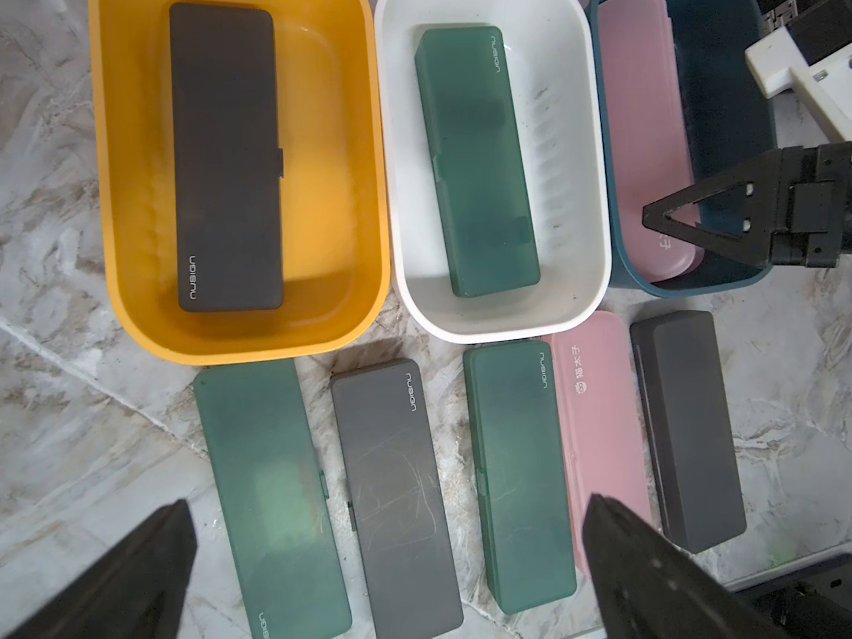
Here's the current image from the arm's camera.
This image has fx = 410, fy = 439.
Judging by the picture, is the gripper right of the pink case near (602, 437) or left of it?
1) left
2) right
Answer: 1
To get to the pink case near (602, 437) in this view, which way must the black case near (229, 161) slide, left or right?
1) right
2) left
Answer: 1
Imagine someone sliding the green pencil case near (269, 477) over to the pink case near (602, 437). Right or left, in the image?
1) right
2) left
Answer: 1
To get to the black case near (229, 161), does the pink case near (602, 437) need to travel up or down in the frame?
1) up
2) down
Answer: 1
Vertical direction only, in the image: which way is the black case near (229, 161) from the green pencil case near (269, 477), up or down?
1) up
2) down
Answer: 1
